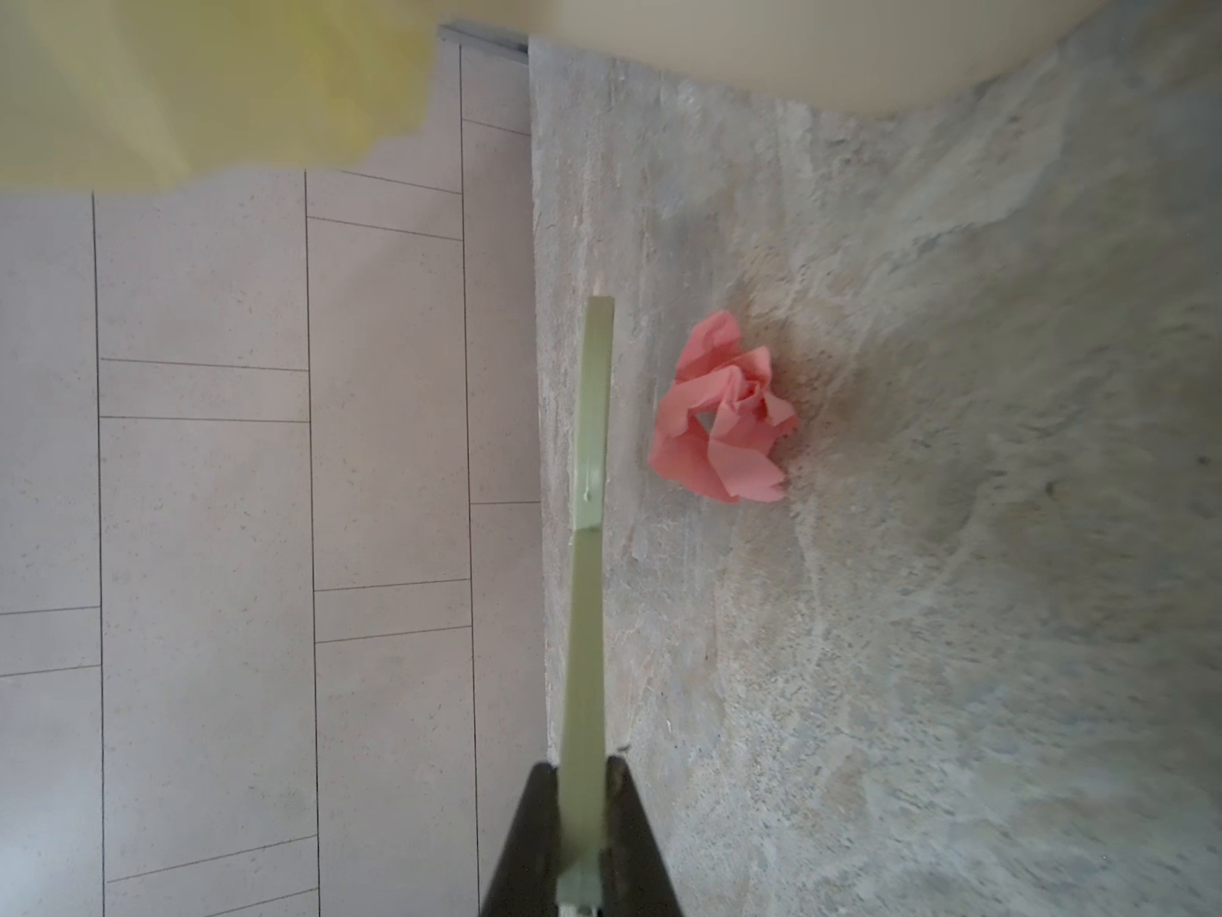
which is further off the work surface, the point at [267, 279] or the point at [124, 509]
the point at [124, 509]

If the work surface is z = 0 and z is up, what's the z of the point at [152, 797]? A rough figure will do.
279 mm

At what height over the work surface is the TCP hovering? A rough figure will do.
100 mm

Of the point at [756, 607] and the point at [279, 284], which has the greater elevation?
the point at [279, 284]

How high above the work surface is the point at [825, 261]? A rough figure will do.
0 mm

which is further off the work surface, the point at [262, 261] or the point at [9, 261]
the point at [9, 261]

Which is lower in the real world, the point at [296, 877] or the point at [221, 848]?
the point at [296, 877]

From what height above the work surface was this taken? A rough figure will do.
133 mm

